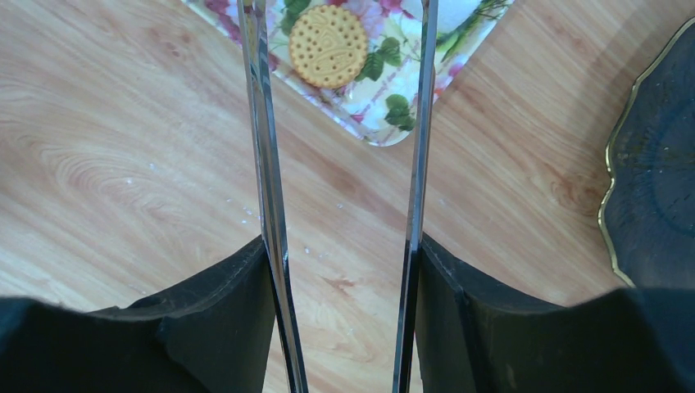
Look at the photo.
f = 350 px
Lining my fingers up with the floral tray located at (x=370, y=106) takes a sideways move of 2.3cm to the right.
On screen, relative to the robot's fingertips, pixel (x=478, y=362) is lower.
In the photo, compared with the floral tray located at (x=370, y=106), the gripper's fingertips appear lower.
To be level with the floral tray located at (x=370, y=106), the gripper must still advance 11.4cm.
